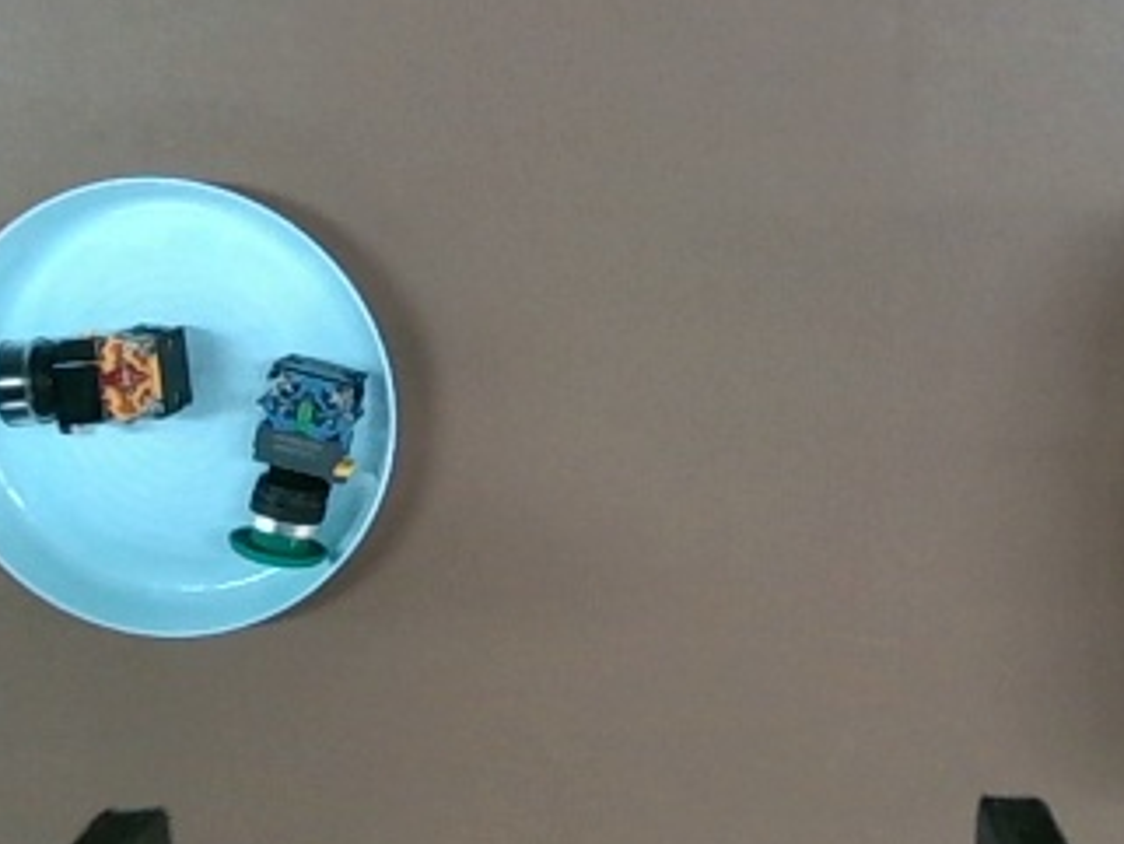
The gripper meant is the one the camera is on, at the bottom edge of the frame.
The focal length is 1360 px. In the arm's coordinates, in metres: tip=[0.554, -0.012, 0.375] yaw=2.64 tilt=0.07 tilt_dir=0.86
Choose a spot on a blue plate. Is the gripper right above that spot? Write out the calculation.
Blue plate: pixel (110, 520)
Going straight down, the gripper lands at: (658, 321)
Gap right in the picture ≈ -0.227 m
Gap up in the picture ≈ -0.078 m
Picture right, in the arm's axes = (cos(yaw), sin(yaw)) = (cos(2.64), sin(2.64)) = (-0.877, 0.481)
Picture up, in the arm's axes = (-sin(yaw), cos(yaw)) = (-0.481, -0.877)
Move = gap right × picture right + gap up × picture up = -0.227 × (-0.877, 0.481) + (-0.078) × (-0.481, -0.877) = (0.237, -0.041) m
Target = tip + move = (0.554, -0.012) + (0.237, -0.041) = (0.791, -0.053) m
Distance to move = √(0.237² + (-0.041)²) = 0.241 m
Lined up (within 0.02 m)? 0.241 ≥ 0.02, so no
